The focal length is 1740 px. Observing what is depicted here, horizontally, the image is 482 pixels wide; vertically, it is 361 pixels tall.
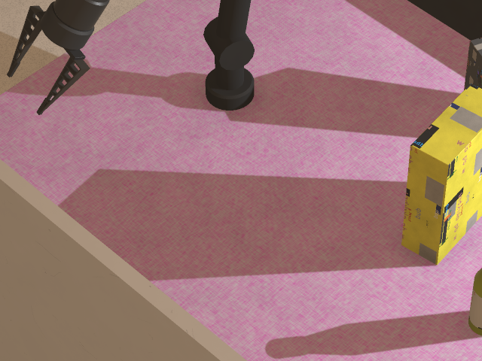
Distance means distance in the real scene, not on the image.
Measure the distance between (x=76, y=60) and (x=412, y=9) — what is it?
70.5 centimetres

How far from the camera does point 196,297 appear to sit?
2647mm

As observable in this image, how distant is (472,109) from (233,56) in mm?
437

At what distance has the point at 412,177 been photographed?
2585 mm

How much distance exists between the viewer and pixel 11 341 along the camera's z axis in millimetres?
2313

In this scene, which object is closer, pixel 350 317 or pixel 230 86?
pixel 350 317

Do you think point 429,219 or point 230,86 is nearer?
point 429,219

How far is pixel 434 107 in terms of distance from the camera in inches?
114.55

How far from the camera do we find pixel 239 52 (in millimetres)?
2821

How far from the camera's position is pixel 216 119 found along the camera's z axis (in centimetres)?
289.6

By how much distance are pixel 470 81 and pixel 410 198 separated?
28.6cm

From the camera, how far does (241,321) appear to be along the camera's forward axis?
8.580ft

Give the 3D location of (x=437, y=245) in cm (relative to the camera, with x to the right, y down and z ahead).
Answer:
(29.9, 9.9, 265.0)

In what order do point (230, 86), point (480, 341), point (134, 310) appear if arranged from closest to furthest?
point (134, 310)
point (480, 341)
point (230, 86)

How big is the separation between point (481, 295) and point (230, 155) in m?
0.526

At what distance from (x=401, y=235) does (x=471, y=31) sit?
68.8 centimetres

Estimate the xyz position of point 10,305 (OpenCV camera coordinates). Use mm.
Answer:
(-297, 161, 2243)

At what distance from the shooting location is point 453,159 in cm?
252.1

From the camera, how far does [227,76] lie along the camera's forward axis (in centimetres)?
287.0

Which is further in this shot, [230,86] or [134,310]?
[230,86]

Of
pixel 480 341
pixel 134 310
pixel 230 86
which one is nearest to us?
pixel 134 310

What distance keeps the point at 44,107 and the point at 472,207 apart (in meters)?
0.682

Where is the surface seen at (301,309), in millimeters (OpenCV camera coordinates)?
(91, 195, 2629)
